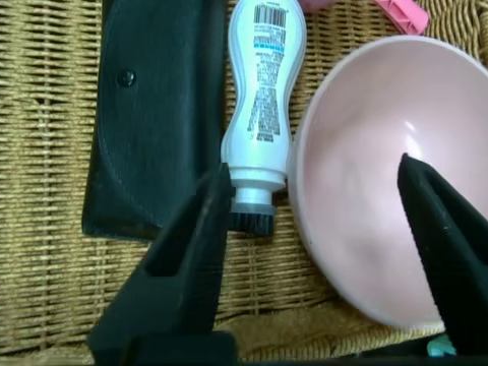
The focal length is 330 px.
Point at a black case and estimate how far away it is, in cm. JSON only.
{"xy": [157, 140], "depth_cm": 16.5}
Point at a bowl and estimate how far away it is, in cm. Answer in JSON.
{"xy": [410, 98], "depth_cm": 20.2}
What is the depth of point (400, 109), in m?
0.211
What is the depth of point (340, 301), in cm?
21.9
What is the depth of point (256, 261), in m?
0.210
